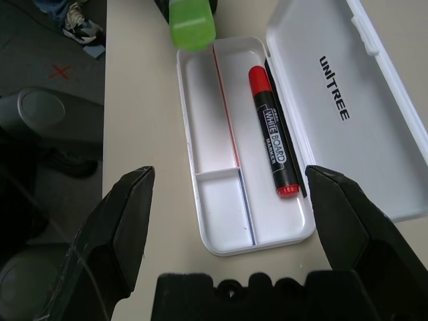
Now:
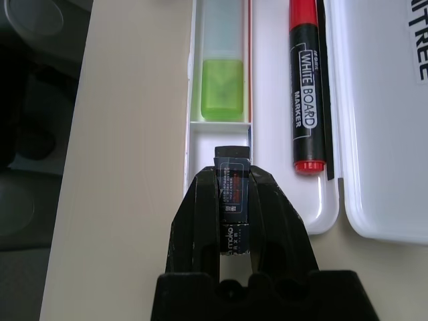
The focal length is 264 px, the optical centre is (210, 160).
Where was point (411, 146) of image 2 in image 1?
[349, 162]
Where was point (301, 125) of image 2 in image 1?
[275, 162]
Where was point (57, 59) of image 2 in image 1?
[61, 141]
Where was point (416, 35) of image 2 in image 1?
[333, 93]
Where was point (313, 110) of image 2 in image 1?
[282, 149]
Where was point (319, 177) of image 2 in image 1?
[297, 197]
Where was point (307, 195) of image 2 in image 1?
[291, 212]
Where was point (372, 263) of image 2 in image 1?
hidden
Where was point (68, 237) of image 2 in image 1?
hidden
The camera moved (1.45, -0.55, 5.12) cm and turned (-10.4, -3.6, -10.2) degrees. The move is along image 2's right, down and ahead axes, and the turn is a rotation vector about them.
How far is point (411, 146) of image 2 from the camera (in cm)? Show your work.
In image 1: (349, 162)
Lens distortion: small
Corrected for the turn = (349, 162) rotated by (10.4, 3.6, 10.2) degrees = (374, 140)
Disparity in x = 374 - 411 = -37 px
Pixels from centre = 374 - 210 = 164 px
Depth = (focal length · move right - pixels from centre · move ahead) / disparity = (264 · 1.45 - 164 · 5.12) / (-37) = (382.8 - 839.68) / (-37) = -456.88 / (-37) = 12.3 cm
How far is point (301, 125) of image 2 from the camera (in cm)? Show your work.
In image 1: (275, 162)
Lens distortion: small
Corrected for the turn = (275, 162) rotated by (10.4, 3.6, 10.2) degrees = (297, 127)
Disparity in x = 297 - 301 = -4 px, too small to triangulate
Depth by eye ≈ 15.2 cm
